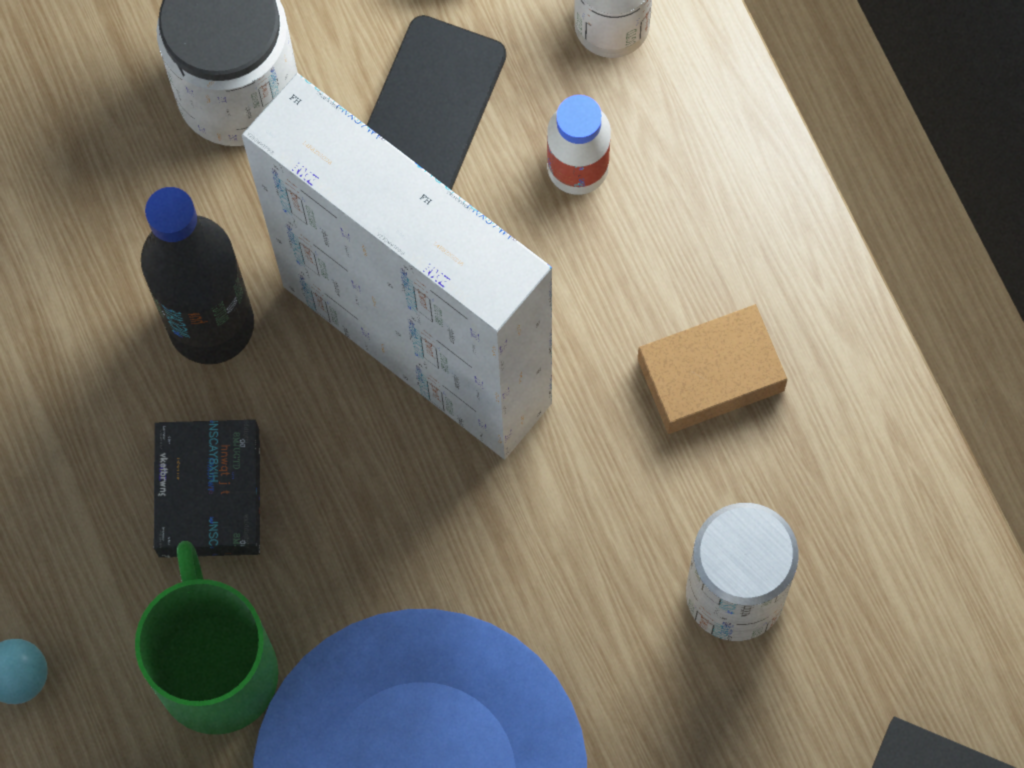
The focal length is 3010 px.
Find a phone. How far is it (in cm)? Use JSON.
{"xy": [437, 94], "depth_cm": 210.1}
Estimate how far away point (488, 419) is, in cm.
196.6
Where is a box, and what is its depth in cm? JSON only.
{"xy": [207, 487], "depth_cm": 200.3}
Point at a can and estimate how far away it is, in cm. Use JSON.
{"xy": [741, 571], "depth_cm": 188.7}
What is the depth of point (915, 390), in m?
2.045
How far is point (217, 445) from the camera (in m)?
2.011
